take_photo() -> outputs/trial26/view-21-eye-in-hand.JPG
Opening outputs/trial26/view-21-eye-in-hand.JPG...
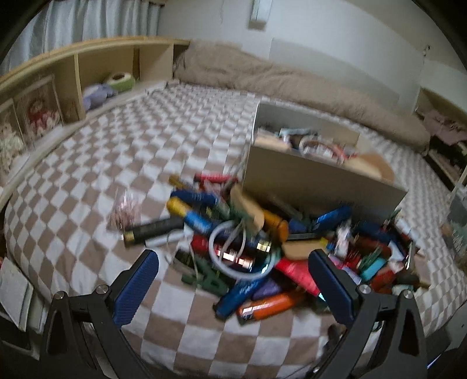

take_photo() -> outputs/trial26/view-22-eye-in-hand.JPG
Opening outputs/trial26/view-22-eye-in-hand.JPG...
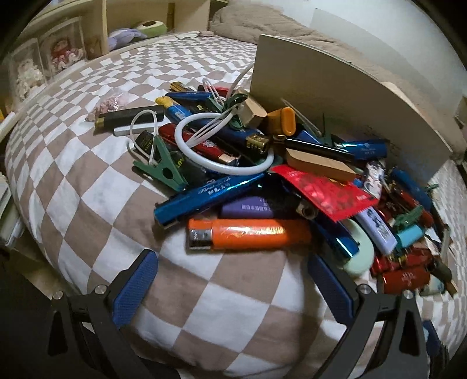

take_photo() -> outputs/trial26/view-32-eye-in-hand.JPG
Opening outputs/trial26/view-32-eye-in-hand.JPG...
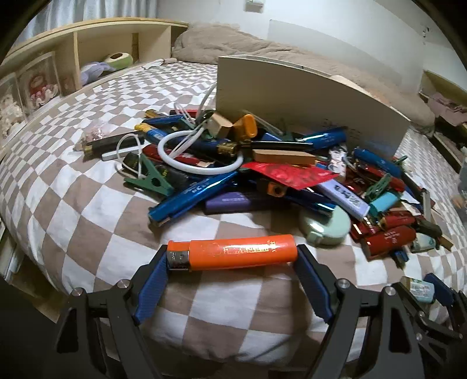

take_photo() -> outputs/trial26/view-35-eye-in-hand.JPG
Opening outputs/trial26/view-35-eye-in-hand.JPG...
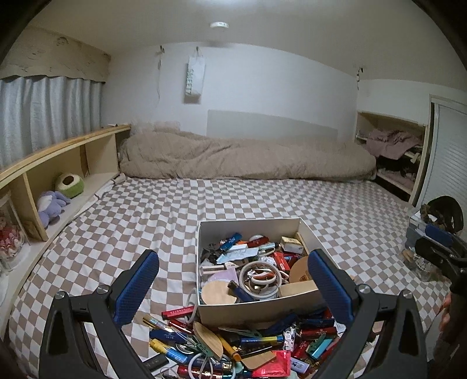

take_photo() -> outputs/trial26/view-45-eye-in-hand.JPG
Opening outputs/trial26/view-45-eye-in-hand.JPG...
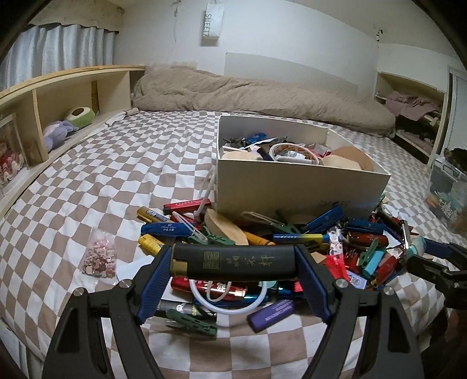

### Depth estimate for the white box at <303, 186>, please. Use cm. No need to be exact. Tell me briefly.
Depth: 23 centimetres.

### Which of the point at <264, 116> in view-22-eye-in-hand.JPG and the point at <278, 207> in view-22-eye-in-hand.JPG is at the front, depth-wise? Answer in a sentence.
The point at <278, 207> in view-22-eye-in-hand.JPG is closer.

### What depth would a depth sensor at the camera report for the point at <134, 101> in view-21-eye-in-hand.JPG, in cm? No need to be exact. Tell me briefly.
About 60 centimetres.

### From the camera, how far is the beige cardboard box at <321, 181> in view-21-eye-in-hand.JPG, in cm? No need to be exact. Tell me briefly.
24 centimetres from the camera.

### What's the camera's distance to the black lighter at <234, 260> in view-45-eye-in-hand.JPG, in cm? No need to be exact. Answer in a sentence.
I'd say 10 centimetres.

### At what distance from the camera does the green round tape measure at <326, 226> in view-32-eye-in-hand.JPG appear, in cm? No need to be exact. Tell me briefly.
13 centimetres.

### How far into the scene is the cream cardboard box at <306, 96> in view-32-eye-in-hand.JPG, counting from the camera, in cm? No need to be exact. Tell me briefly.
Somewhere near 19 centimetres.

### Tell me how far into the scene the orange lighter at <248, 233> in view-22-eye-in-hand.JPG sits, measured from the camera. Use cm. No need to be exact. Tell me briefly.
Somewhere near 11 centimetres.

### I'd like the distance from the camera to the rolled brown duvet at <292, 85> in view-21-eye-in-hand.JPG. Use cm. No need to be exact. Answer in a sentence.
It's 86 centimetres away.

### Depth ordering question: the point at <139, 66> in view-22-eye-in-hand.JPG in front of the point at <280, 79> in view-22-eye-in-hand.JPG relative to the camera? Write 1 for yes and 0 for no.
0

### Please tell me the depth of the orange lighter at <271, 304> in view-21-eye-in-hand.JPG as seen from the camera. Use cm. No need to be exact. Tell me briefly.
Around 17 centimetres.

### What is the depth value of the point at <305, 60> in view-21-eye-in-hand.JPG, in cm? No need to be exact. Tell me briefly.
91 centimetres.

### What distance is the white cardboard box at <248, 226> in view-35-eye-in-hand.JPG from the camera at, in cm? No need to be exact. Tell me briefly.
51 centimetres from the camera.

